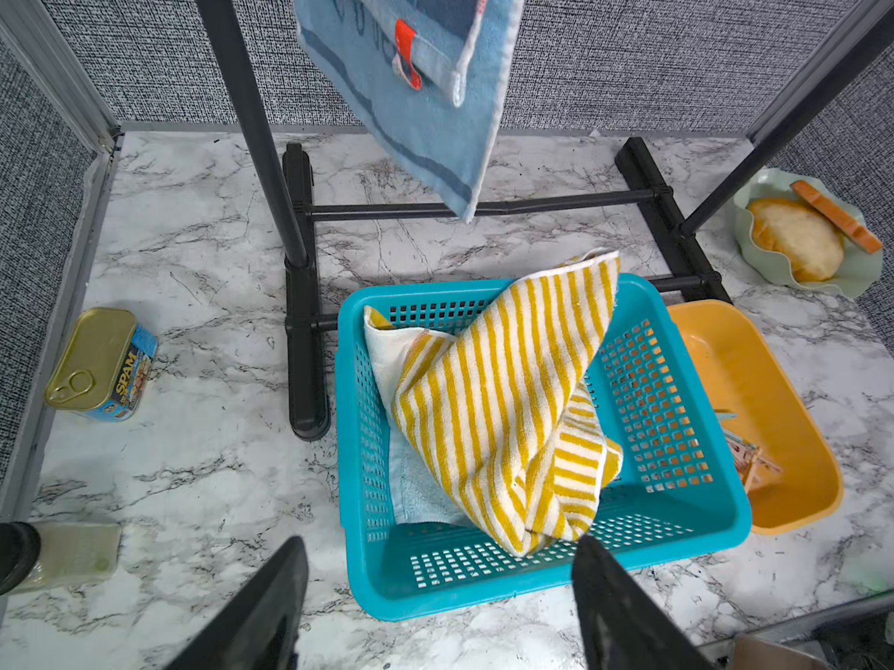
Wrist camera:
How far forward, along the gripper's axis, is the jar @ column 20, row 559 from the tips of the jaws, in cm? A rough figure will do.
9 centimetres.
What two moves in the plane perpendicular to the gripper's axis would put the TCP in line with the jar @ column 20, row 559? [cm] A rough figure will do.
26 centimetres to the left, then 13 centimetres down.
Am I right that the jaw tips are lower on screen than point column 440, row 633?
No.
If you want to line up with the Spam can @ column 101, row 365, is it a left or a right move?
Left.
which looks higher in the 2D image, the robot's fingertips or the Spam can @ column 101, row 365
The Spam can @ column 101, row 365.
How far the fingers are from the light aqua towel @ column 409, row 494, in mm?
282 millimetres.
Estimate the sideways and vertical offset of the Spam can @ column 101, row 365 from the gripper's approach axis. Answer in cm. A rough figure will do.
31 centimetres to the left, then 9 centimetres down.
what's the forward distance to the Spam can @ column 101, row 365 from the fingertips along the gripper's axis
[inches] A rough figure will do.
9 inches.
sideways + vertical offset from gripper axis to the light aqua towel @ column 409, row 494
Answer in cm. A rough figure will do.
2 centimetres to the left, then 20 centimetres down.
